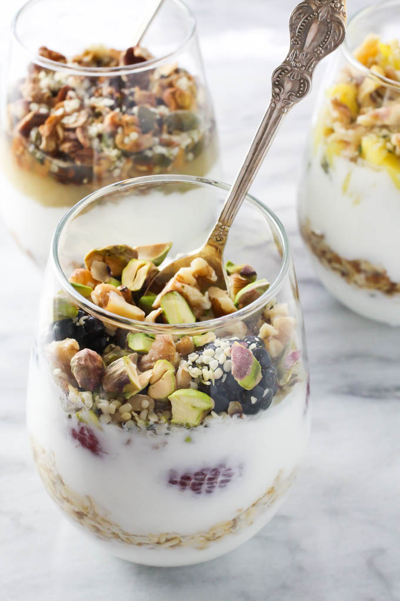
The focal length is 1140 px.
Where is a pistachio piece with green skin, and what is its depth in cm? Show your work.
Location: (112, 258)
Edge pixels: (85, 260), (136, 256)
Apparent size = √((136 - 85)² + (260 - 256)²) = 51 px
Physical size ≈ 1.8 cm
Depth = focal length × physical size / apparent size = 1140 × 1.8 / 51 = 40.2 cm
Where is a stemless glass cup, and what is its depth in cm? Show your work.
Location: (139, 437)
Edge pixels: (168, 175), (168, 563)
Apparent size = 563 - 175 = 388 px
Physical size ≈ 12.3 cm
Depth = focal length × physical size / apparent size = 1140 × 12.3 / 388 = 36.1 cm
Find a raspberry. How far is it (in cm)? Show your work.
Location: (205, 478)
Edge pixels: (167, 482), (241, 474)
Apparent size = √((241 - 167)² + (482 - 474)²) = 74 px
Physical size ≈ 2.3 cm
Depth = focal length × physical size / apparent size = 1140 × 2.3 / 74 = 35.4 cm
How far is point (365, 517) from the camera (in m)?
0.433
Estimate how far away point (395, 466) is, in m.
0.453
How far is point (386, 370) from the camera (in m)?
0.497
